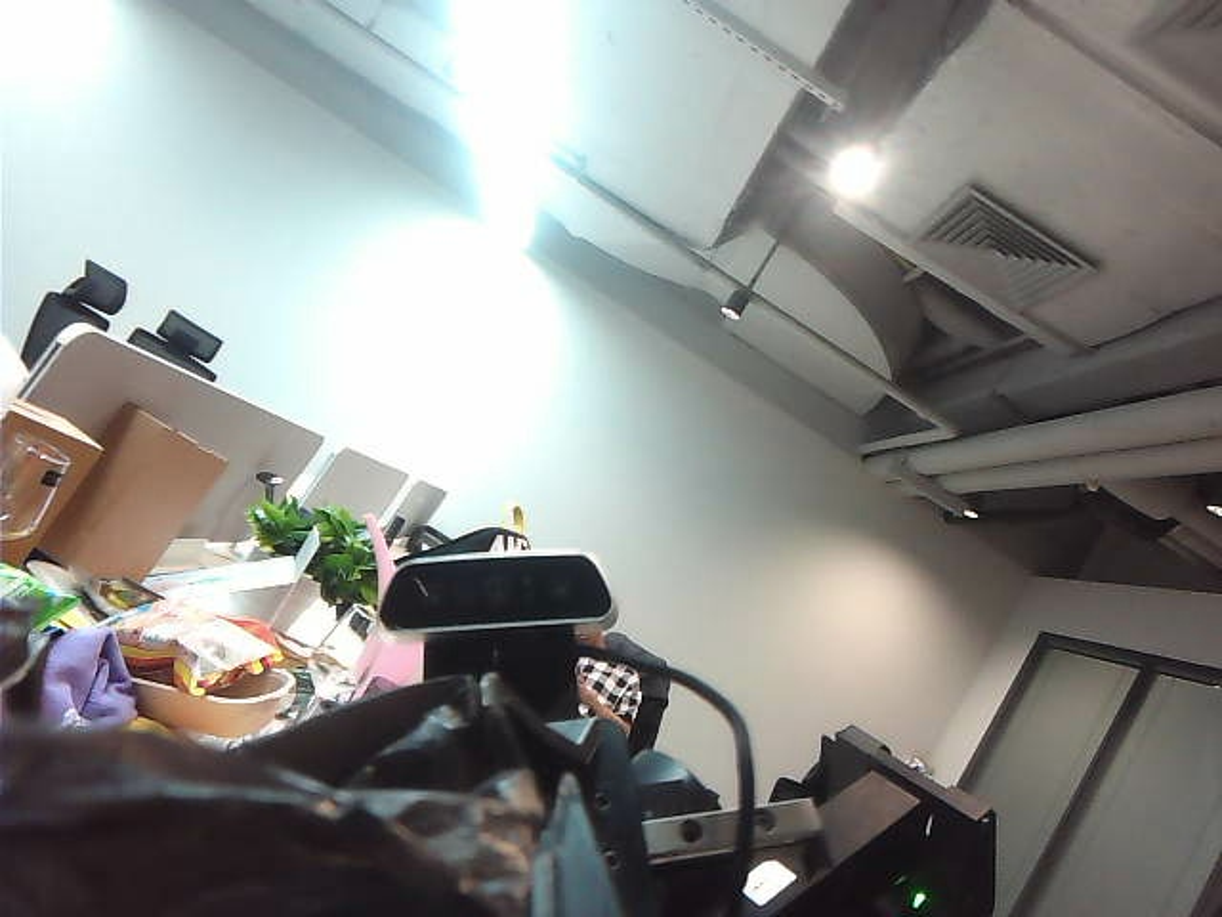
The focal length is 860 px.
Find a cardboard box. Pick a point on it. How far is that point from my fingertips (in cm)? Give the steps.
Where the fingertips would meet: pixel (542, 809), depth ≈ 9.5 cm
Cardboard box: pixel (149, 478), depth ≈ 128.7 cm
Ahead = object depth - fingertip depth = 128.7 - 9.5 = 119.2 cm
Right of the fingertips ≈ -69.5 cm
Down from the fingertips ≈ -1.3 cm
Total distance = √(ahead² + right² + down²) = √(119.2² + (-69.5)² + (-1.3)²) = 138.0 cm
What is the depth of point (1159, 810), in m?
4.009
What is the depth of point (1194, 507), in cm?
416.5
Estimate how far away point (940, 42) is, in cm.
303.1
